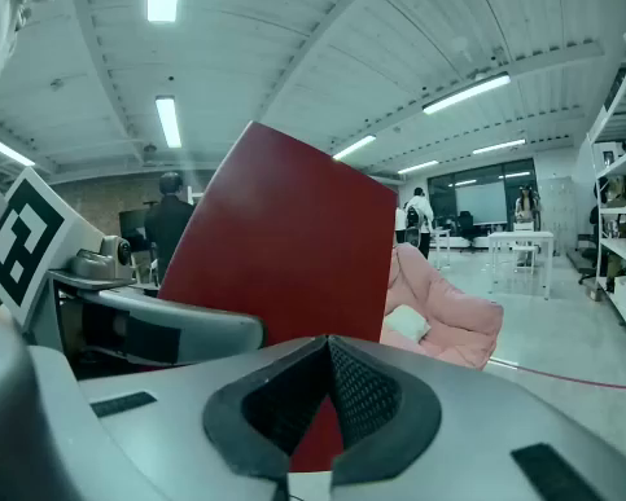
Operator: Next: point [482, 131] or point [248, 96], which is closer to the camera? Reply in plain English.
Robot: Point [248, 96] is nearer the lens.
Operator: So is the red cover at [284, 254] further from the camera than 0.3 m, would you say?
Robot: No
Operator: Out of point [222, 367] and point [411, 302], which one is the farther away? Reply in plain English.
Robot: Point [411, 302].
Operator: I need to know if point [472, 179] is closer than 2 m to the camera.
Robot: No
